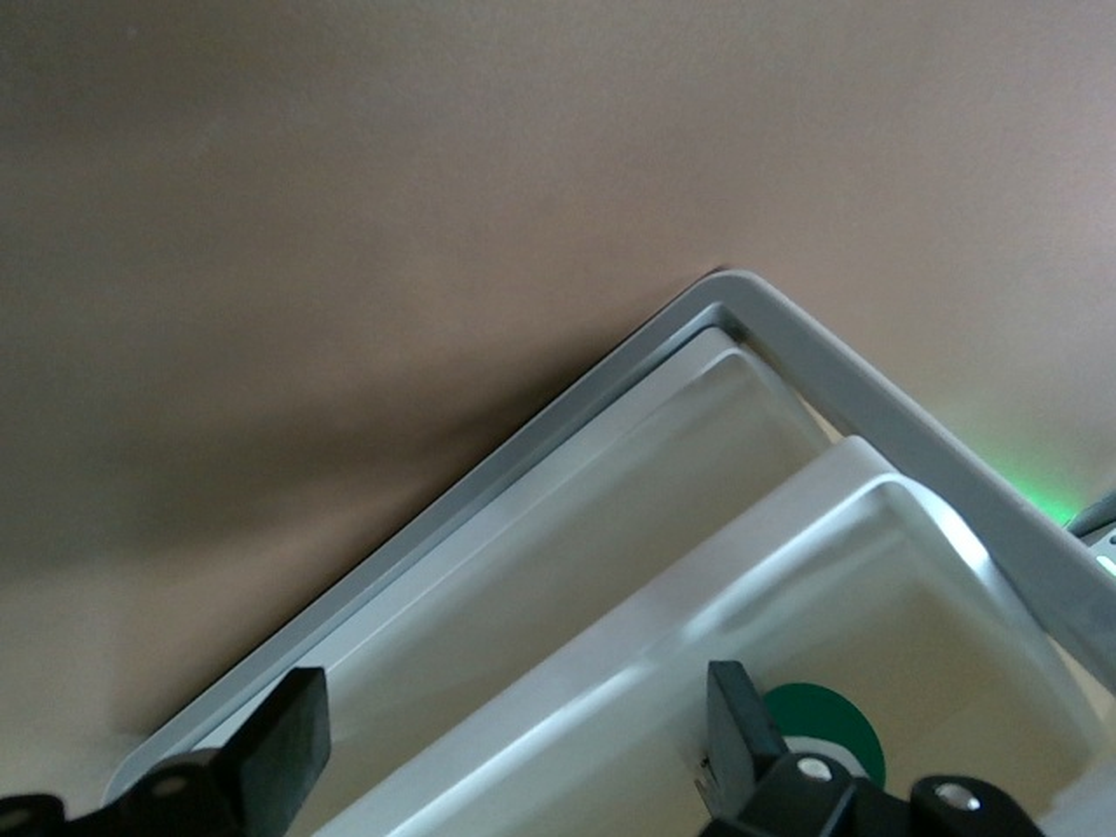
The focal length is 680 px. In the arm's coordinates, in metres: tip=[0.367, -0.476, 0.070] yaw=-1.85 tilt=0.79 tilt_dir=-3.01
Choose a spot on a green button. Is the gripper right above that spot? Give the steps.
Green button: pixel (825, 733)
Where the gripper would land: (521, 681)
Error right in the image: about 0.076 m
Error up in the image: about -0.033 m
Image right, in the arm's axes = (cos(yaw), sin(yaw)) = (cos(-1.85), sin(-1.85)) = (-0.276, -0.961)
Image up, in the arm's axes = (-sin(yaw), cos(yaw)) = (0.961, -0.276)
Move = error right * image right + error up * image up = 0.076 * (-0.276, -0.961) + (-0.033) * (0.961, -0.276) = (-0.053, -0.064) m
New position = tip + move = (0.367, -0.476) + (-0.053, -0.064) = (0.314, -0.540) m
Length of the move = sqrt((-0.053)^2 + (-0.064)^2) = 0.083 m
Lined up (within 0.02 m)? 0.083 >= 0.02, so no
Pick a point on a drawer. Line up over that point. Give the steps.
Drawer: pixel (576, 574)
Where the gripper would land: (521, 681)
Error right in the image: about 0.028 m
Error up in the image: about -0.014 m (measured parallel to the ground, though from here the point appears above the landing spot)
Image right, in the arm's axes = (cos(yaw), sin(yaw)) = (cos(-1.85), sin(-1.85)) = (-0.276, -0.961)
Image up, in the arm's axes = (-sin(yaw), cos(yaw)) = (0.961, -0.276)
Move = error right * image right + error up * image up = 0.028 * (-0.276, -0.961) + (-0.014) * (0.961, -0.276) = (-0.021, -0.023) m
New position = tip + move = (0.367, -0.476) + (-0.021, -0.023) = (0.346, -0.499) m
Length of the move = sqrt((-0.021)^2 + (-0.023)^2) = 0.031 m
Lined up before moving (within 0.02 m)? 0.031 >= 0.02, so no
